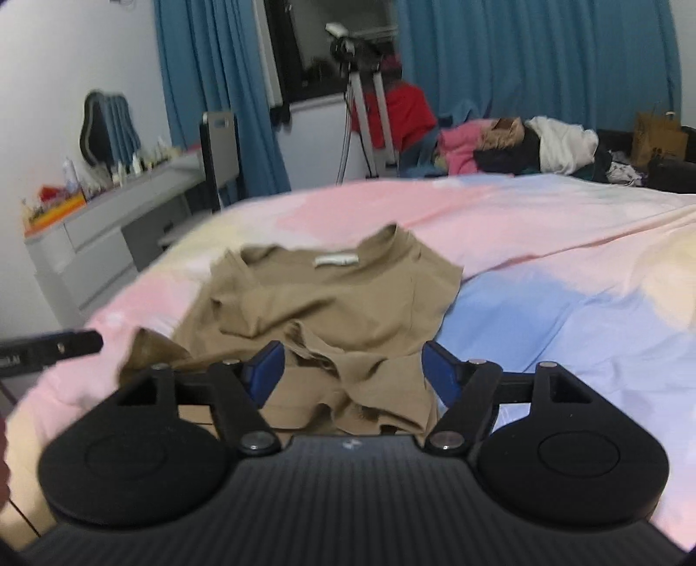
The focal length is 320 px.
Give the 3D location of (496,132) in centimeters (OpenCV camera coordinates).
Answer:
(59.1, -56.9, 115.6)

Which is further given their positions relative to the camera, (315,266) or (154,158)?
(154,158)

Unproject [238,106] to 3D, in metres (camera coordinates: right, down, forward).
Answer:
(-0.650, -0.922, 1.569)

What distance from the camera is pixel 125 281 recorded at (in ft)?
3.670

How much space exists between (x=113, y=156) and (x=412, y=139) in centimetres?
152.8

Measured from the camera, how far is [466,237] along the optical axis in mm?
406

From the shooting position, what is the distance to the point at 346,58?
2.975 feet

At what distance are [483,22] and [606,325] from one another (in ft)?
4.951

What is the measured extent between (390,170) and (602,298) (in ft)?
3.748

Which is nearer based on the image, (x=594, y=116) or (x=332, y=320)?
(x=332, y=320)

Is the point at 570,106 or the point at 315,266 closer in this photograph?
the point at 315,266

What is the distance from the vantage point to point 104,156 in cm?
123.3

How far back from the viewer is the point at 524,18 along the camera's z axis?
1017 millimetres

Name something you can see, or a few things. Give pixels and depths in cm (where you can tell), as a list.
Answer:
- tan T-shirt (339, 301): 28.5 cm
- brown paper bag (659, 135)

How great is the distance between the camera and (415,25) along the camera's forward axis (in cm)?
117.3

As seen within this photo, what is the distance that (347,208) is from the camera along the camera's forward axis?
1.811 feet

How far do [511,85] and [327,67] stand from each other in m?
1.014

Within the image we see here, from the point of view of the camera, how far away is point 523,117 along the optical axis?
1.306m
